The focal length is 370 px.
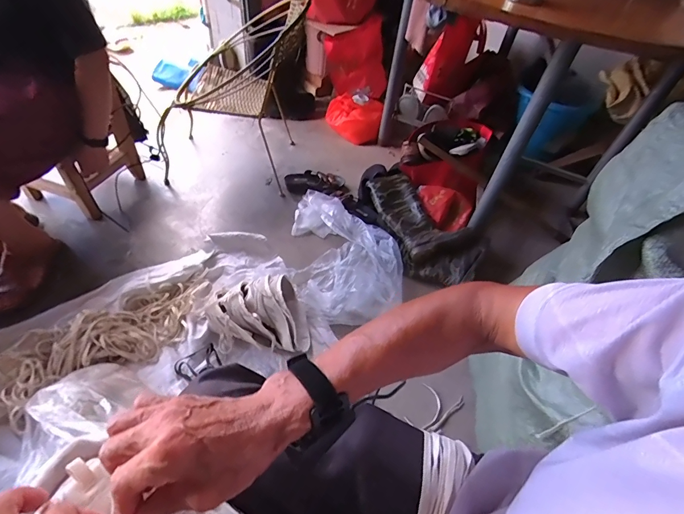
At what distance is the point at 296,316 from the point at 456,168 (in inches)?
32.60

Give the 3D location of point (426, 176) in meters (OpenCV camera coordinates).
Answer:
(0.327, -0.310, 1.440)

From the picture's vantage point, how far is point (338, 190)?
1466 mm

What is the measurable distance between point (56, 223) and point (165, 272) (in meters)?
0.479

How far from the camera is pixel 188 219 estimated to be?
131.7 centimetres

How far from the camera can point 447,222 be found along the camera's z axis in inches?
54.22

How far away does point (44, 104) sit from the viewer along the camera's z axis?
0.894 meters

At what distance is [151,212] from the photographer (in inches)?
53.61

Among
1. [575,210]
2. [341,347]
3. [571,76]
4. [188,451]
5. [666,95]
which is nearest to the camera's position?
[188,451]

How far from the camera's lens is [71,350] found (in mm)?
889

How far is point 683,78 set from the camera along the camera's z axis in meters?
1.058

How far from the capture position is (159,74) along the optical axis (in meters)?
2.002

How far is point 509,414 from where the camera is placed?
2.374 ft

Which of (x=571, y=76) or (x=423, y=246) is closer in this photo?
(x=423, y=246)

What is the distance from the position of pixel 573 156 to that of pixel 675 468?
1.591 meters

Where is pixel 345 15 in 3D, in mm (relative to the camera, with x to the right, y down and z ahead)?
(17, -1118, 1725)

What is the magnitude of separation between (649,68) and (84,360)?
5.729ft

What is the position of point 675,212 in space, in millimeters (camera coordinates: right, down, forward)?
(429, -57, 478)

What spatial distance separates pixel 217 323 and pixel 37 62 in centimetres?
73.2

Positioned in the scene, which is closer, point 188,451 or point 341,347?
point 188,451

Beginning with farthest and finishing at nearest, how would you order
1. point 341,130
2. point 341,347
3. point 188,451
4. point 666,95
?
point 341,130 → point 666,95 → point 341,347 → point 188,451

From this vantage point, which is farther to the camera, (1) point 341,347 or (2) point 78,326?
(2) point 78,326

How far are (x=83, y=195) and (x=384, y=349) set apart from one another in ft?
4.021
